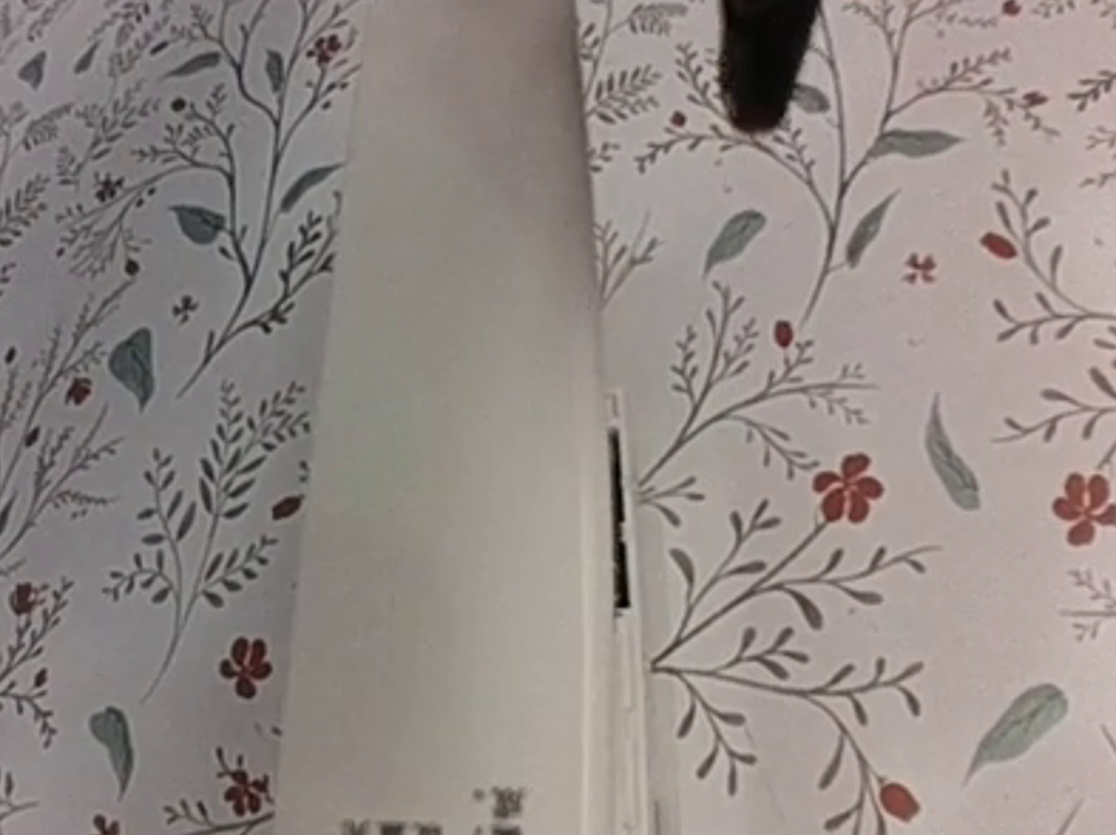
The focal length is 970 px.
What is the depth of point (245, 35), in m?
0.396
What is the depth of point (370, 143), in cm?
10.9
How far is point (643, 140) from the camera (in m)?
0.296
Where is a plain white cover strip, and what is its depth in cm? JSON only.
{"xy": [447, 677], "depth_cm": 7.8}
